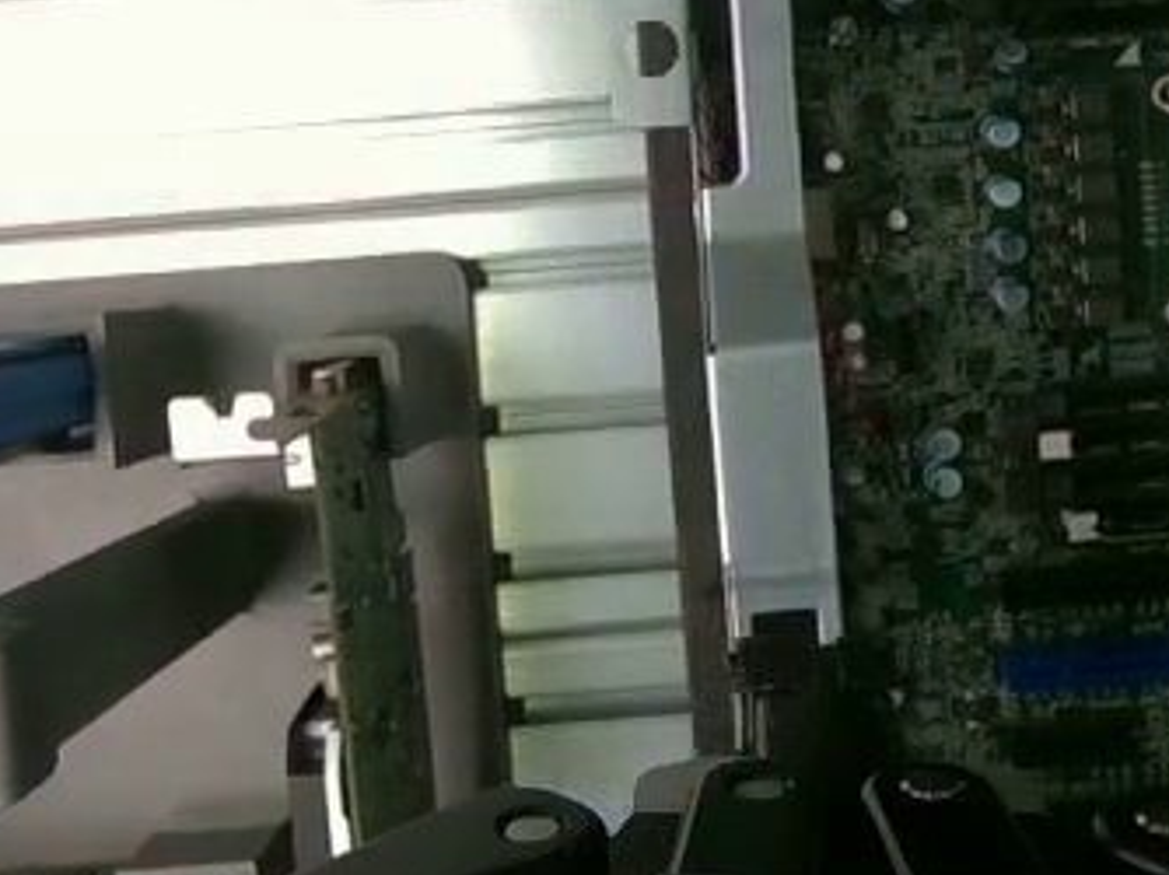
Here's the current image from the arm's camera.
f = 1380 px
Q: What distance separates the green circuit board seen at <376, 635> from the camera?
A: That's 0.311 metres.
